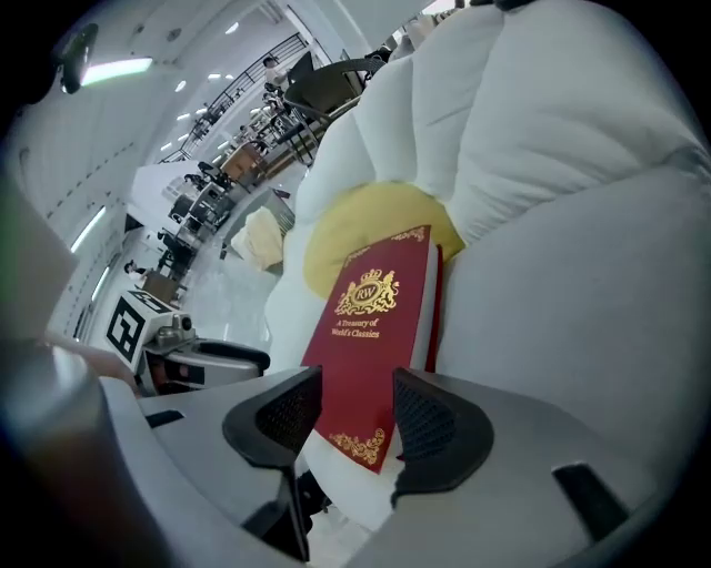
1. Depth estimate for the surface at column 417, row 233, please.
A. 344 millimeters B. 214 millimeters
B.
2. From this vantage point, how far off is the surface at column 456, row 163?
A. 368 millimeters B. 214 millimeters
B.
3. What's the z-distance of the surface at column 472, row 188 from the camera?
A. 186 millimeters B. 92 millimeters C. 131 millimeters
A.
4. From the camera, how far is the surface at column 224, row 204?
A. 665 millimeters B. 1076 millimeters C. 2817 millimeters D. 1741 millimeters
C.
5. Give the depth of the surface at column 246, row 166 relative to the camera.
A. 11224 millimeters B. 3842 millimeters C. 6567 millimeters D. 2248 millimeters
D.
